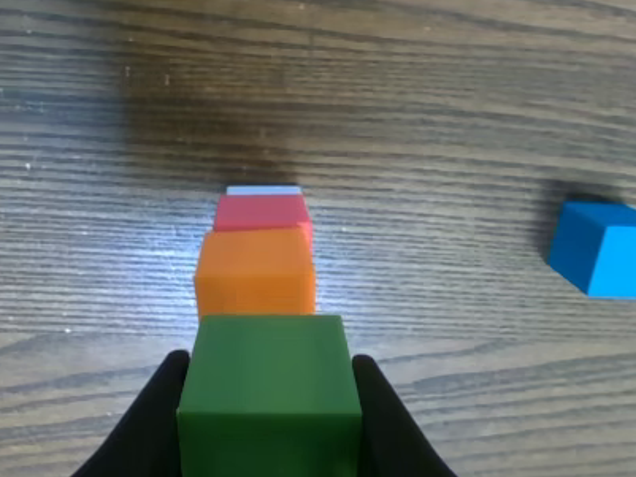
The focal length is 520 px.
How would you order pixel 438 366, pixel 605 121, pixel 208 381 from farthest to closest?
pixel 438 366
pixel 605 121
pixel 208 381

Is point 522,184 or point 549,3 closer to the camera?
point 549,3

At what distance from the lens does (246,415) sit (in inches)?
2.89

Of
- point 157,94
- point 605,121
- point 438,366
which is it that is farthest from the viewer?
point 438,366

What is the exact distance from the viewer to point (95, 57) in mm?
160

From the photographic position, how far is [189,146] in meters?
0.174

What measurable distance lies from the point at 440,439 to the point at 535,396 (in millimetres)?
44

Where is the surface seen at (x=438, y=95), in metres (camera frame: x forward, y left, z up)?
(0.180, -0.040, 0.049)

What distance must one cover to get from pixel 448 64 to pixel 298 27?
0.169ft

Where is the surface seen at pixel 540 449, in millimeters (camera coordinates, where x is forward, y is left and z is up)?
(243, -98, -94)

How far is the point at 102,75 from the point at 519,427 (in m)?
0.220

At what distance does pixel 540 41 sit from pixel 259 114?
97 mm

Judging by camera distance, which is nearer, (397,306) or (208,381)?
(208,381)

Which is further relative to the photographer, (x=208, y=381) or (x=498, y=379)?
(x=498, y=379)

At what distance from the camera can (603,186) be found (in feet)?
0.656

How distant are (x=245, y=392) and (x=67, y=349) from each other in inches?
5.85

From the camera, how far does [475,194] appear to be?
0.638ft

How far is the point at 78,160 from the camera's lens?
171 millimetres

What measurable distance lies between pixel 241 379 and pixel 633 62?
17.9cm

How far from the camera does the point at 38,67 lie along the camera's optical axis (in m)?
0.159

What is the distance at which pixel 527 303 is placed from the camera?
21.4cm

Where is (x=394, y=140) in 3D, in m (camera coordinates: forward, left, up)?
(0.183, -0.026, 0.034)

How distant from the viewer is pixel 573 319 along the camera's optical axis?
219 mm
